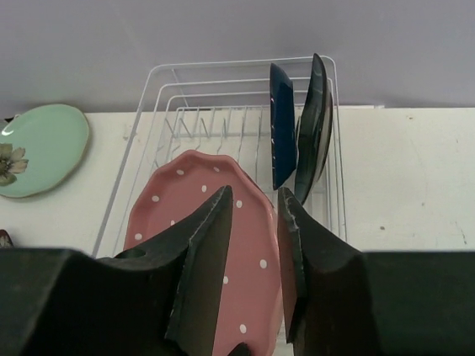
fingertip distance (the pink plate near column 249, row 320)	5.4 in.
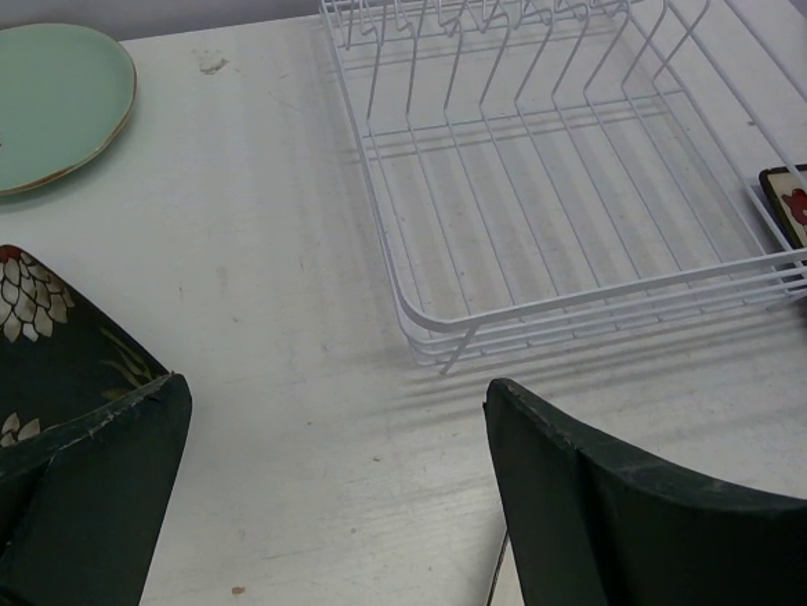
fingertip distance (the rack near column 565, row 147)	14.9 in.
